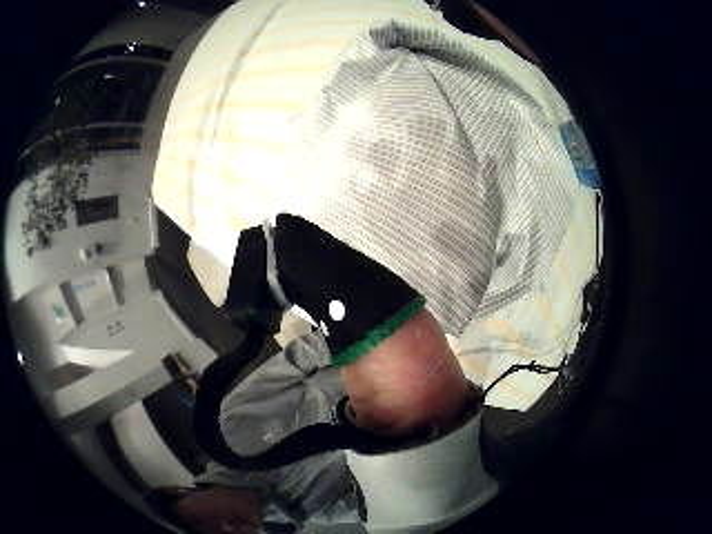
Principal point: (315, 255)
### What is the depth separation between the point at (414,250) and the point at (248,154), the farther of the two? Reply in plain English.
Close to 0.09 m.

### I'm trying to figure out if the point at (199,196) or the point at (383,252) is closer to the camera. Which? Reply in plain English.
The point at (383,252) is nearer the lens.

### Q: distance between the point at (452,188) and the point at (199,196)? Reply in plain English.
Around 0.42 m, point to point.

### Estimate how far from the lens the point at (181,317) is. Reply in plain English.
It's roughly 2.12 m from the lens.

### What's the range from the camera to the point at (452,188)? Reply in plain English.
Looks like 0.11 m.

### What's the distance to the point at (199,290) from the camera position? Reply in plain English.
Roughly 1.68 m.

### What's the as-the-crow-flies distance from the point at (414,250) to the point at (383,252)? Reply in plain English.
Close to 0.03 m.

